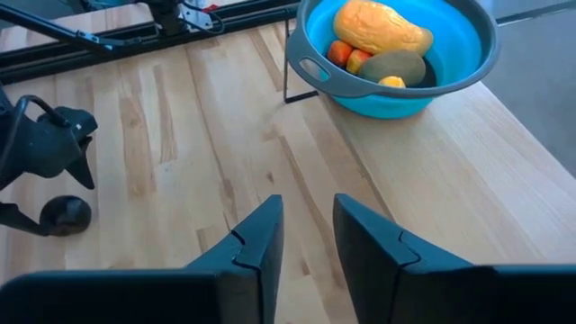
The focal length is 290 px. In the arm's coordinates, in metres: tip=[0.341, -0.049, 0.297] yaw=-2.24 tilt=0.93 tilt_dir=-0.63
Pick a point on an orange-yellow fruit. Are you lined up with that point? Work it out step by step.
Orange-yellow fruit: pixel (371, 26)
Where the gripper would land if it went straight down: (307, 306)
Gap right in the image ≈ 0.081 m
Gap up in the image ≈ 0.260 m
Image right, in the arm's axes = (cos(yaw), sin(yaw)) = (cos(-2.24), sin(-2.24)) = (-0.620, -0.784)
Image up, in the arm's axes = (-sin(yaw), cos(yaw)) = (0.784, -0.620)
Move = gap right · image right + gap up · image up = 0.081 · (-0.620, -0.784) + 0.260 · (0.784, -0.620) = (0.154, -0.225) m
New position = tip + move = (0.341, -0.049) + (0.154, -0.225) = (0.495, -0.274) m
Distance to move = √(0.154² + (-0.225)²) = 0.273 m
Lined up (within 0.02 m)? 0.273 ≥ 0.02, so no
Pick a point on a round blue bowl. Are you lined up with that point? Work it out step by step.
Round blue bowl: pixel (461, 57)
Where the gripper would land if it went straight down: (307, 306)
Gap right in the image ≈ 0.176 m
Gap up in the image ≈ 0.223 m
Image right, in the arm's axes = (cos(yaw), sin(yaw)) = (cos(-2.24), sin(-2.24)) = (-0.620, -0.784)
Image up, in the arm's axes = (-sin(yaw), cos(yaw)) = (0.784, -0.620)
Move = gap right · image right + gap up · image up = 0.176 · (-0.620, -0.784) + 0.223 · (0.784, -0.620) = (0.066, -0.276) m
New position = tip + move = (0.341, -0.049) + (0.066, -0.276) = (0.407, -0.325) m
Distance to move = √(0.066² + (-0.276)²) = 0.284 m
Lined up (within 0.02 m)? 0.284 ≥ 0.02, so no
